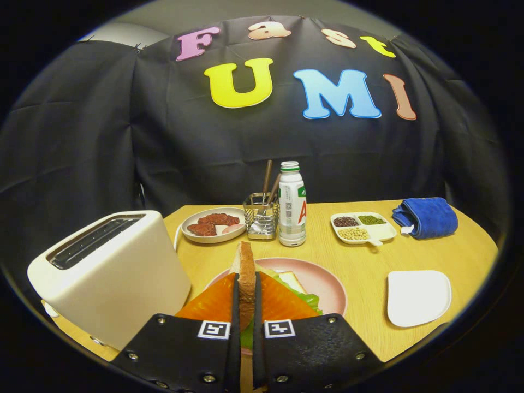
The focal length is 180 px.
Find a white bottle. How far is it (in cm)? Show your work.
Pixel: (292, 204)
Opposite edges: (279, 203), (306, 203)
Size in the image = 306 − 279 = 27 px
Actual size ≈ 5.7 cm
Distance = focal length × actual size / size in the image = 180 × 5.7 / 27 = 38.0 cm
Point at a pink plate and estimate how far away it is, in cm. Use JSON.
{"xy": [329, 284], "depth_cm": 23.9}
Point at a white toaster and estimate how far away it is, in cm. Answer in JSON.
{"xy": [114, 267], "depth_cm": 12.1}
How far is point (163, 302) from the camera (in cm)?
17.6
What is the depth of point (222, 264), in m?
0.35
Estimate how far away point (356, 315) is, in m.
0.17
